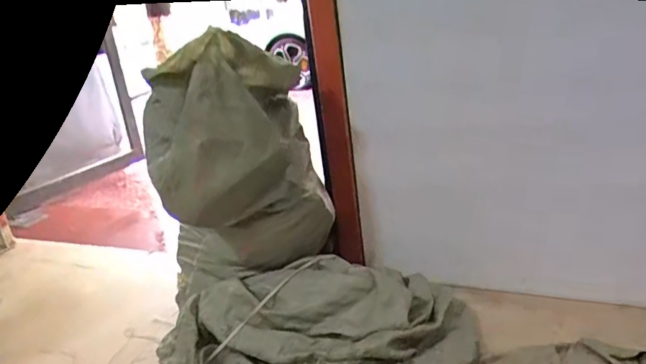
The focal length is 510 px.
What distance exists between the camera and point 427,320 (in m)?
1.222

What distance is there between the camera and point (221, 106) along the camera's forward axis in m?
1.067

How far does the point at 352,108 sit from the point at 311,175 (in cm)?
23.7

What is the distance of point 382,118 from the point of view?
1.253 metres

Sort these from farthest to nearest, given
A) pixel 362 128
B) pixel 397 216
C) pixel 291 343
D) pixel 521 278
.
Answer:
pixel 397 216 → pixel 521 278 → pixel 362 128 → pixel 291 343

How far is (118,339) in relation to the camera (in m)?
1.420

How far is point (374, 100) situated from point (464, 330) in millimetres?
587

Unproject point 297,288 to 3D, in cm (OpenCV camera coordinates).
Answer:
(-6.2, 25.8, 124.0)

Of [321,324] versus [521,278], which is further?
[521,278]

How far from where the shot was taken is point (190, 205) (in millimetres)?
1216

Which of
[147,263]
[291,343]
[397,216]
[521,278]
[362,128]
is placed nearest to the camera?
[291,343]

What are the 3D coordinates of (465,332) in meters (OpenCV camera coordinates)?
(0.339, 0.358, 1.220)

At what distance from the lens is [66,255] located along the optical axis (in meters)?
1.985

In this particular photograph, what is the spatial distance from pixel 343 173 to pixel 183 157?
0.498 m

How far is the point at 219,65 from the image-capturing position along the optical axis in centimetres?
105.3

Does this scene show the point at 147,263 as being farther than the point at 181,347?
Yes

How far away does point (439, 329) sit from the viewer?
1.182m

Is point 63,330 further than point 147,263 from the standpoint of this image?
No

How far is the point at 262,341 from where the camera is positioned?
3.926 ft

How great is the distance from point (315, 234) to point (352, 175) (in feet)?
0.656

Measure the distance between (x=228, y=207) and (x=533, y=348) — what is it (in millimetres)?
804

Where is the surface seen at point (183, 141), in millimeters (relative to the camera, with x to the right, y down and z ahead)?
(-305, -89, 1120)

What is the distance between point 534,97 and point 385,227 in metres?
0.948
